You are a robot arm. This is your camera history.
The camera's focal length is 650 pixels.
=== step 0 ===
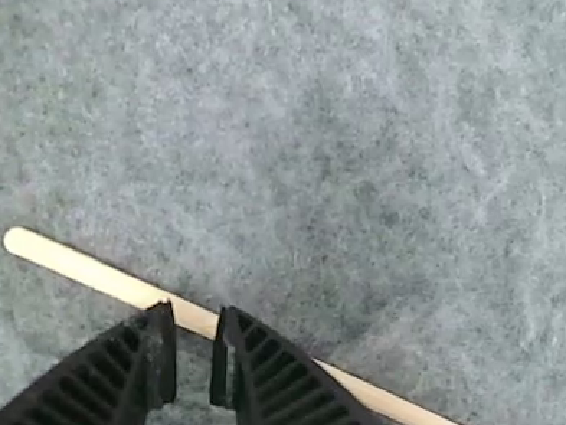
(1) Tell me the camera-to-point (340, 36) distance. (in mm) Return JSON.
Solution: {"value_mm": 171}
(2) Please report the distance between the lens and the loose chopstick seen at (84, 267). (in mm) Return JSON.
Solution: {"value_mm": 135}
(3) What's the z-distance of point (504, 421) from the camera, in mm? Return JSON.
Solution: {"value_mm": 183}
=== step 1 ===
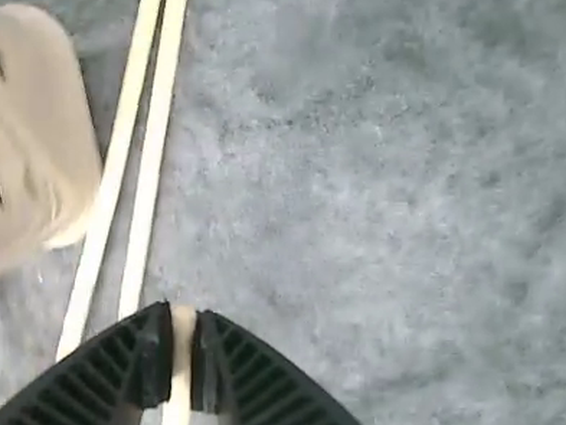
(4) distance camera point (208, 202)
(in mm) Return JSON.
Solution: {"value_mm": 197}
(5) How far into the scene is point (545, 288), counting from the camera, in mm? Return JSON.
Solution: {"value_mm": 196}
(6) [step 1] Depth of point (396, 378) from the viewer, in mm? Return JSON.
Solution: {"value_mm": 202}
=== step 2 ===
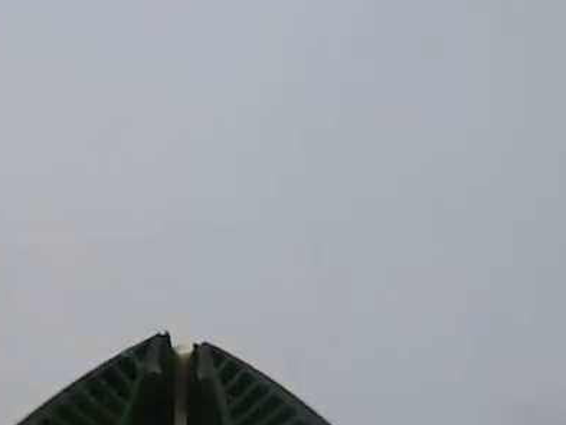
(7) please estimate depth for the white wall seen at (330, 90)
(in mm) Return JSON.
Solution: {"value_mm": 398}
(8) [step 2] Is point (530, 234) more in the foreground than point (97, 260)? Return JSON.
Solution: {"value": true}
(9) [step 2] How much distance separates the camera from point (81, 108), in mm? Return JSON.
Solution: {"value_mm": 472}
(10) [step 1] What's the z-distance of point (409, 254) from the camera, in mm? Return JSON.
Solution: {"value_mm": 196}
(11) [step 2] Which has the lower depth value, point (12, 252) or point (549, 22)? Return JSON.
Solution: {"value": "point (549, 22)"}
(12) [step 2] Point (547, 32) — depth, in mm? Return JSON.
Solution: {"value_mm": 348}
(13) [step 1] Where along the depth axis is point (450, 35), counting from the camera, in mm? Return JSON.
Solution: {"value_mm": 187}
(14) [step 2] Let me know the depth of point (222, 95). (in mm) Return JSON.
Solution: {"value_mm": 426}
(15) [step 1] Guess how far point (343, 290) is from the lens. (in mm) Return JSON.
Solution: {"value_mm": 199}
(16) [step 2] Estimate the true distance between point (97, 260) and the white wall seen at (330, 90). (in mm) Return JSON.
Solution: {"value_mm": 241}
